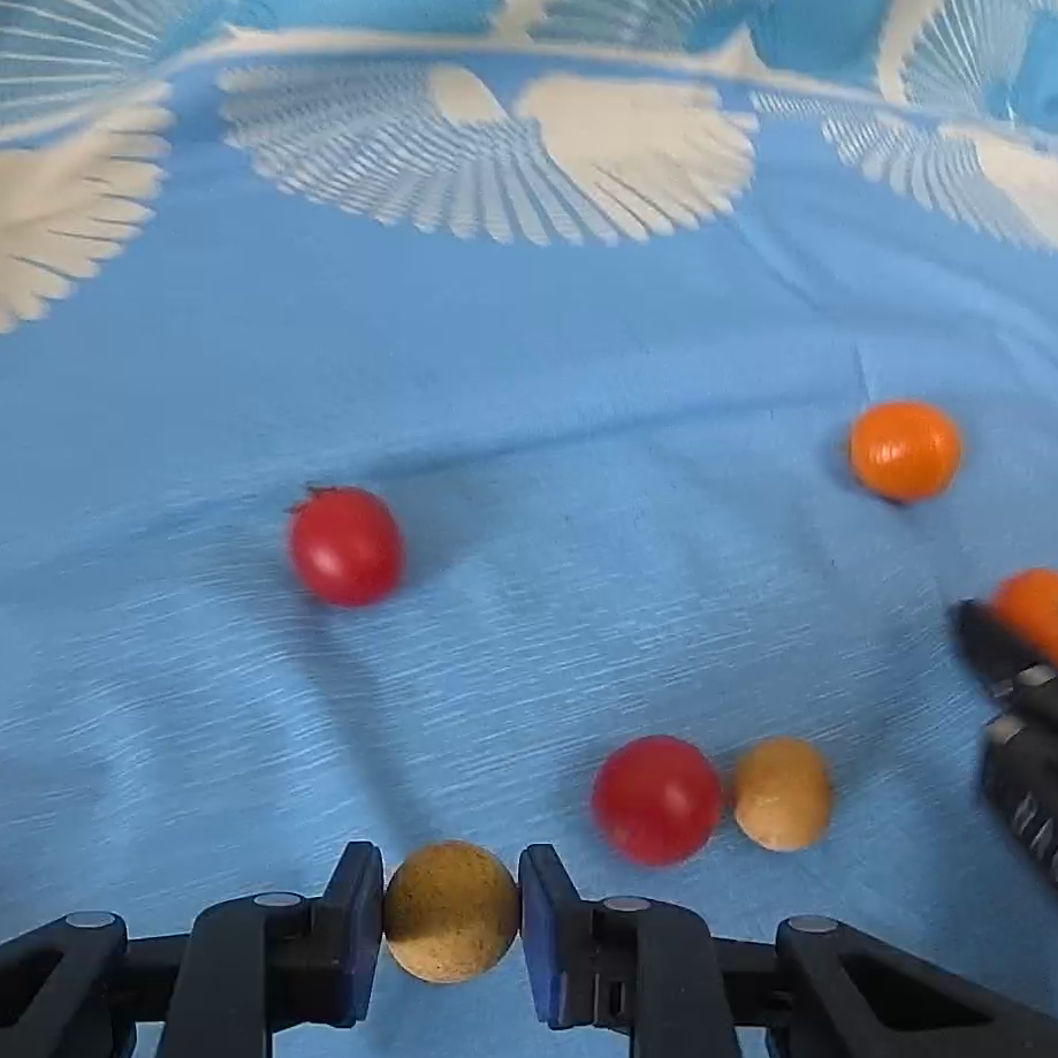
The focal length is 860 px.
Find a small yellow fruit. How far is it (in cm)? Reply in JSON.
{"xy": [450, 903], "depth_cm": 13.1}
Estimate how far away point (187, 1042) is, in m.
0.069
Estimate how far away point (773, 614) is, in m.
0.233
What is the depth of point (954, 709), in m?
0.217
